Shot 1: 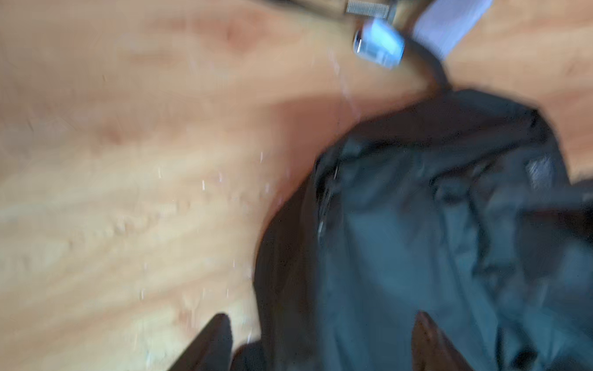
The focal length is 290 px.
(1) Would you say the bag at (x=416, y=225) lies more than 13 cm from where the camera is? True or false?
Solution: true
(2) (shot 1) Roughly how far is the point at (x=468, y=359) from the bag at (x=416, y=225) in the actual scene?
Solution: 13.7 cm
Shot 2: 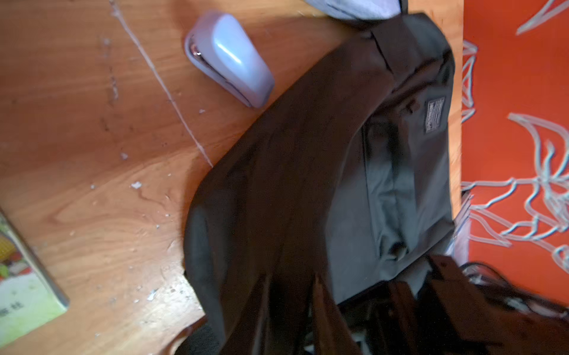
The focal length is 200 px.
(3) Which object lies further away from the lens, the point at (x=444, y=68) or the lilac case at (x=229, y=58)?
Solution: the point at (x=444, y=68)
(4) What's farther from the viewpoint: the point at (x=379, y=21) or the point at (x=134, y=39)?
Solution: the point at (x=379, y=21)
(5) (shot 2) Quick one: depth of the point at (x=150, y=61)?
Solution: 12.6 cm
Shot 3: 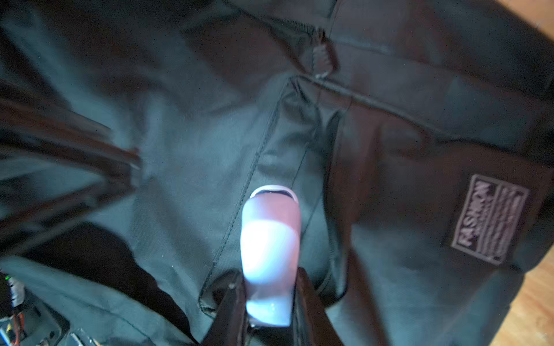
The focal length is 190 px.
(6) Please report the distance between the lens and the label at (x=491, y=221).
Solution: 11.3 cm
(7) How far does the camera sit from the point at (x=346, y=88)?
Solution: 13.3 cm
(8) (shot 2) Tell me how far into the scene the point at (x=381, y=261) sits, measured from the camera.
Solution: 28.2 cm
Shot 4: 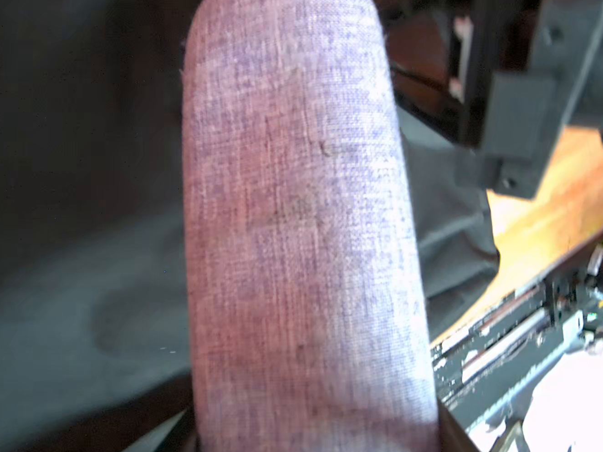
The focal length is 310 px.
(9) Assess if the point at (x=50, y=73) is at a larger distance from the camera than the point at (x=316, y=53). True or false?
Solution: true
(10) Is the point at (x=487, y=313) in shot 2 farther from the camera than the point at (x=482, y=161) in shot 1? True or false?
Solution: false
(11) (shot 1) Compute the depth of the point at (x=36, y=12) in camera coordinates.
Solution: 30.6 cm
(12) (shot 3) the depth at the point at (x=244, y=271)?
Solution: 8.7 cm
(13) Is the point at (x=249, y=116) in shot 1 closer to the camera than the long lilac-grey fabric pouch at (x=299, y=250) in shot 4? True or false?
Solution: false
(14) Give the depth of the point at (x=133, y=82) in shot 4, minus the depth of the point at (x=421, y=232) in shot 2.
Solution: -14.5 cm
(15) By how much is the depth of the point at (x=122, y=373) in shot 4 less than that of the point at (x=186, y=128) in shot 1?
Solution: 12.9 cm
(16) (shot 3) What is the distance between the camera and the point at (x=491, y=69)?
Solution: 12.2 cm
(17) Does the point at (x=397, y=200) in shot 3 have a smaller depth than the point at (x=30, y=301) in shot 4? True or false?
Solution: true
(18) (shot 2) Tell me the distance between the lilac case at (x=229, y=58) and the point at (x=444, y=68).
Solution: 32.0 cm
